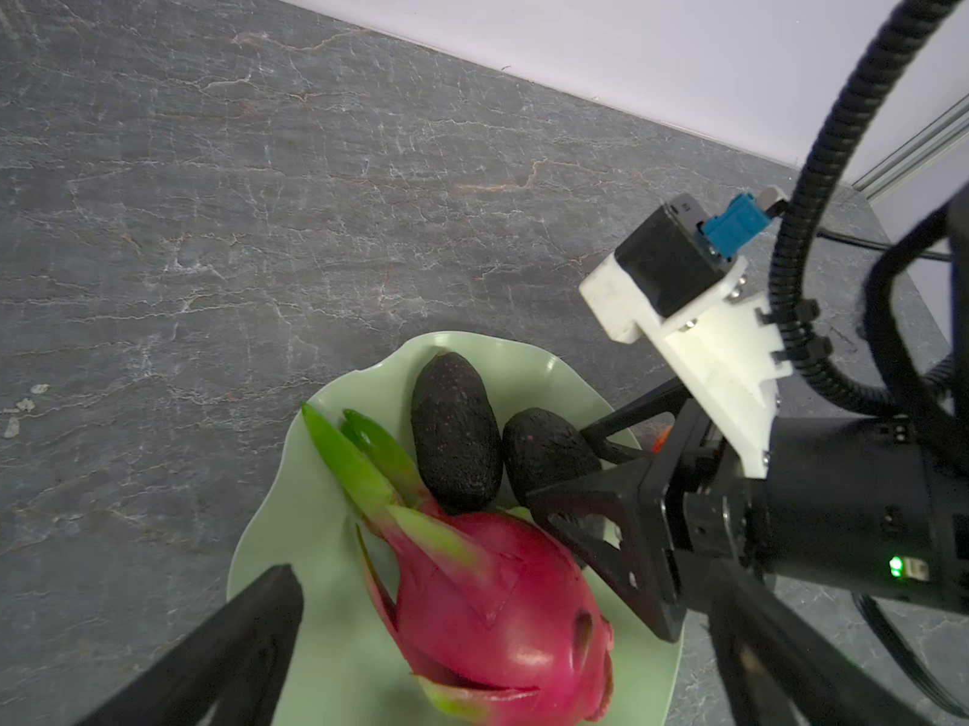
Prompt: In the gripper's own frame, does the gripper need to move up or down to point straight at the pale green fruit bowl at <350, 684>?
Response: Down

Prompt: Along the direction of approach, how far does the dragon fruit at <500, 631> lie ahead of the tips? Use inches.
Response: About 1.6 inches

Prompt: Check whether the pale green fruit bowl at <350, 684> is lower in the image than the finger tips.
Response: Yes

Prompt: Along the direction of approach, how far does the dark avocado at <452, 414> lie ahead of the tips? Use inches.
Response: About 4.9 inches

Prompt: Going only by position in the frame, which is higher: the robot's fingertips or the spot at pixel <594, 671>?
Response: The robot's fingertips

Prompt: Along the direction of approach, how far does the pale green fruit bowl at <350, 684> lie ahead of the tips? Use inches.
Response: About 1.7 inches

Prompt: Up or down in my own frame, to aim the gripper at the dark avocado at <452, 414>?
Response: Down

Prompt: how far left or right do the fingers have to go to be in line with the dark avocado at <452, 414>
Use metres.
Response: Left 0.020 metres

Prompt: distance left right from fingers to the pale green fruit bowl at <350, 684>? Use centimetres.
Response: Left 6.4 centimetres

